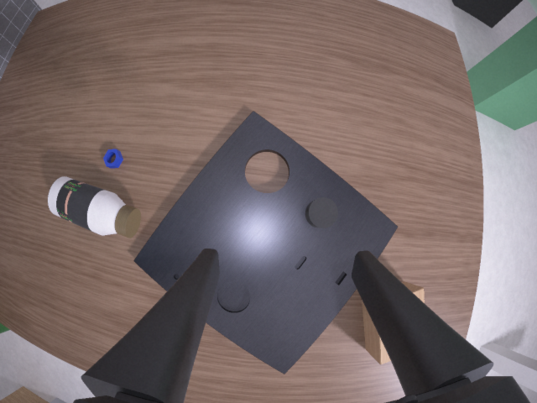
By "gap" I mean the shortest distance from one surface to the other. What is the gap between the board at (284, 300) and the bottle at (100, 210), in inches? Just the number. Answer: 0.5
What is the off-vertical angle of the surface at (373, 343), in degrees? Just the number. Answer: 0
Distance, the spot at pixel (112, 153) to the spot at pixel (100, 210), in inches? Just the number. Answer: 3.0
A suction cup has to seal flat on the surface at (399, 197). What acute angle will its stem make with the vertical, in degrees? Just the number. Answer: 0
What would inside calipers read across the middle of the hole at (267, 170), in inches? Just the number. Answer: 1.7
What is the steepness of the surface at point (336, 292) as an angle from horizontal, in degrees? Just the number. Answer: 0
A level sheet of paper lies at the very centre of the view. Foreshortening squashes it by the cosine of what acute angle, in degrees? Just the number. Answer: 7
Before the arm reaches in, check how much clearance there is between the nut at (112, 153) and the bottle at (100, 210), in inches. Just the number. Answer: 1.0
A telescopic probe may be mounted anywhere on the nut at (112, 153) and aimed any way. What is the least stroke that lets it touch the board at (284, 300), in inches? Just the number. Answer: 3.3
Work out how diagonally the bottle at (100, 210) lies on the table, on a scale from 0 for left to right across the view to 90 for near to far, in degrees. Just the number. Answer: 15
